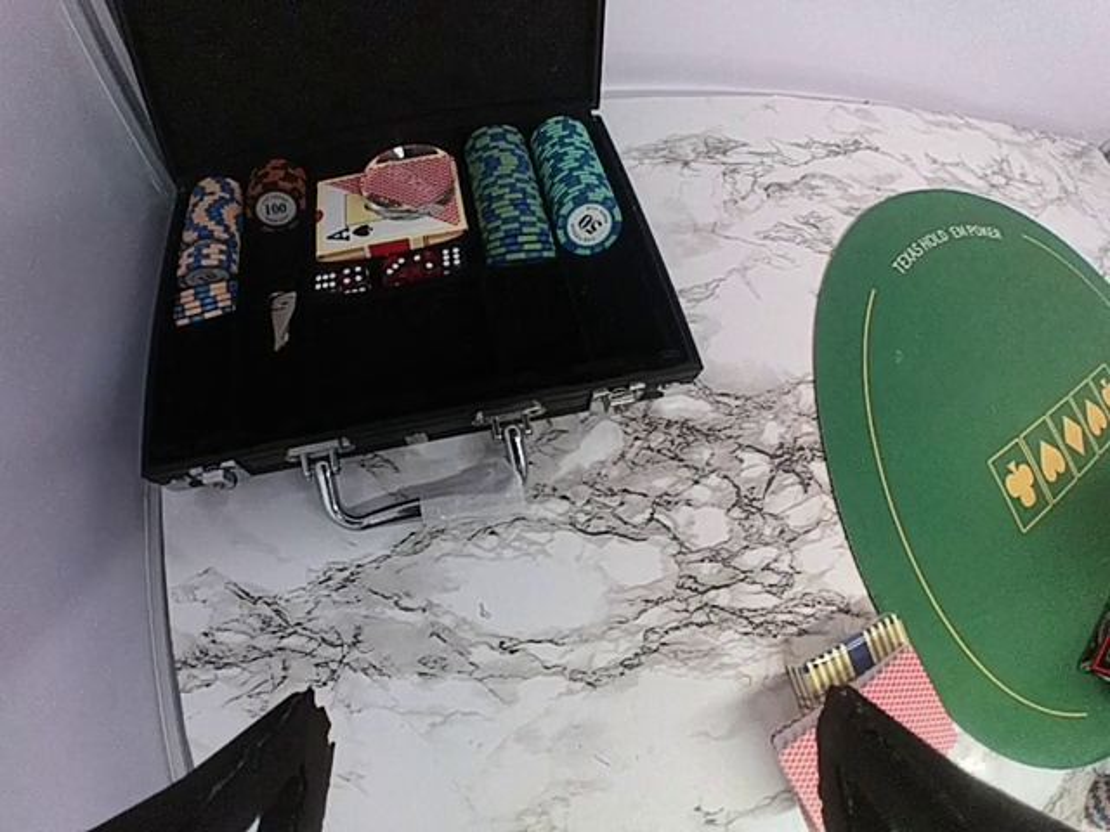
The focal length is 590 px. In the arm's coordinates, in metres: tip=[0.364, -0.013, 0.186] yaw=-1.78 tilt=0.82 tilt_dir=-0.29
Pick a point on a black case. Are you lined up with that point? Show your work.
Black case: pixel (321, 85)
Spot straight below the gripper: (539, 684)
Gap right in the image ≈ -0.142 m
Gap up in the image ≈ 0.324 m
Image right, in the arm's axes = (cos(yaw), sin(yaw)) = (cos(-1.78), sin(-1.78)) = (-0.208, -0.978)
Image up, in the arm's axes = (-sin(yaw), cos(yaw)) = (0.978, -0.208)
Move = gap right · image right + gap up · image up = -0.142 · (-0.208, -0.978) + 0.324 · (0.978, -0.208) = (0.346, 0.071) m
New position = tip + move = (0.364, -0.013) + (0.346, 0.071) = (0.710, 0.058) m
Distance to move = √(0.346² + 0.071²) = 0.353 m
Lined up (within 0.02 m)? 0.353 ≥ 0.02, so no
